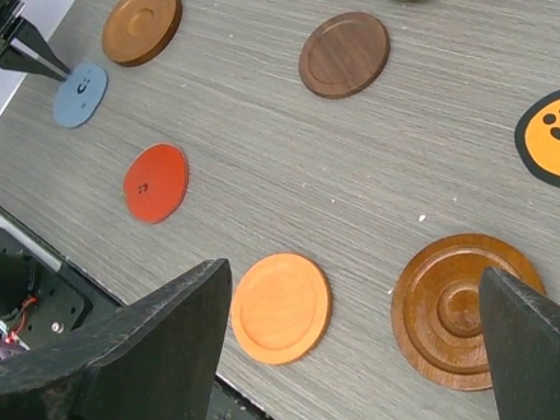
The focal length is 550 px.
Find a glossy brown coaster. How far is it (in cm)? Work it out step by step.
Location: (434, 297)
Endpoints: (421, 373), (497, 239)
Apparent span = sqrt((497 - 421)**2 + (373 - 239)**2) = 154 px
Physical span ~ 10.8 cm
Depth = focal length * physical span / apparent span = 550 * 10.8 / 154 = 38.6 cm
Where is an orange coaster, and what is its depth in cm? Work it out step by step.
Location: (280, 306)
Endpoints: (280, 253), (280, 363)
Apparent span = 363 - 253 = 110 px
Physical span ~ 8.9 cm
Depth = focal length * physical span / apparent span = 550 * 8.9 / 110 = 44.5 cm
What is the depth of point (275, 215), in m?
0.483
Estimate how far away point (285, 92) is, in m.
0.526
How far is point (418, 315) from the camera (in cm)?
39.8
